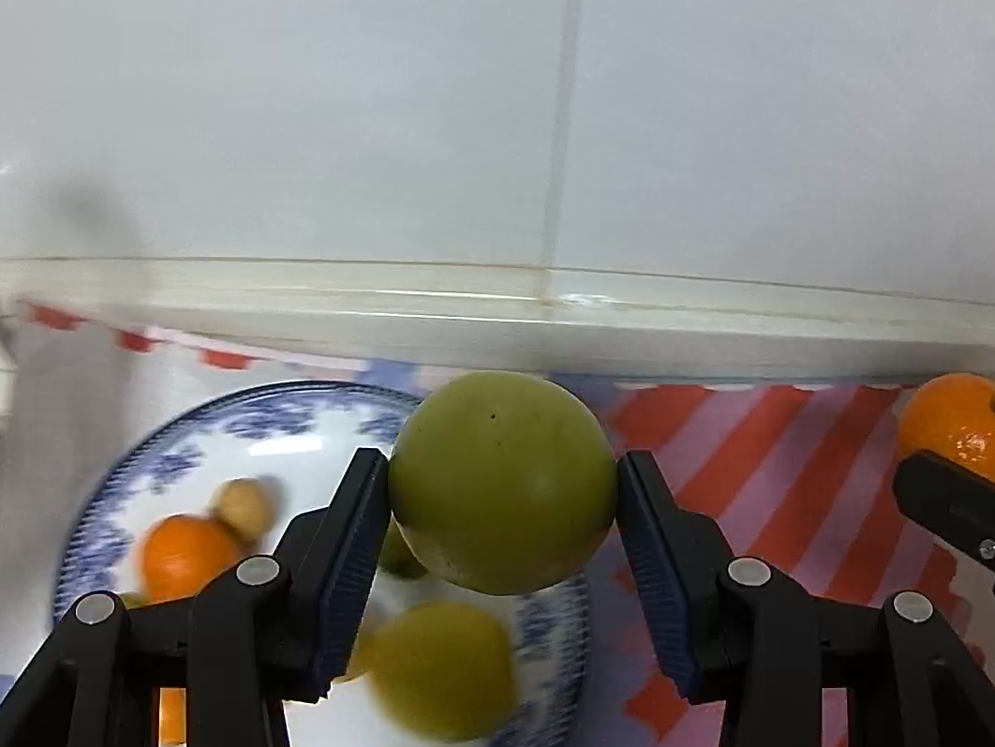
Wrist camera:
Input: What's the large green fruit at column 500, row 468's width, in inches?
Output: I'd say 1.7 inches.
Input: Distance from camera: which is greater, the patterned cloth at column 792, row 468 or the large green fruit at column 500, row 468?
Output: My answer is the patterned cloth.
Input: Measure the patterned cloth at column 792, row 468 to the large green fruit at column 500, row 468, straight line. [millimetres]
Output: My estimate is 211 millimetres.
